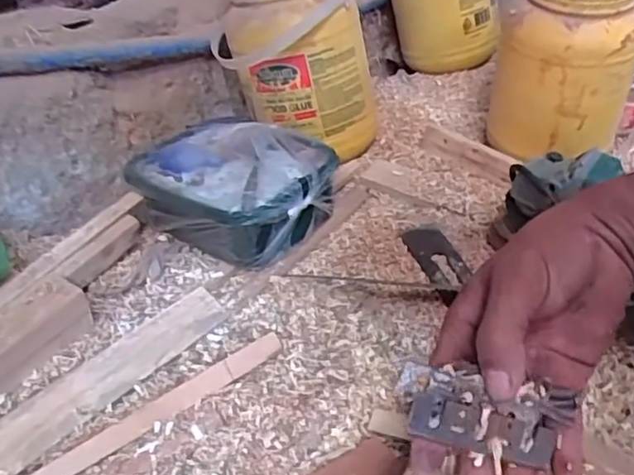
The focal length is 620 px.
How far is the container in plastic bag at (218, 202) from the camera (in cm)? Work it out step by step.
Endpoints: (123, 169), (337, 169)
Real size ≈ 23.1 cm
Size in the image = 337 − 123 = 214 px
Distance from the camera = focal length × real size / size in the image = 620 × 23.1 / 214 = 66.9 cm
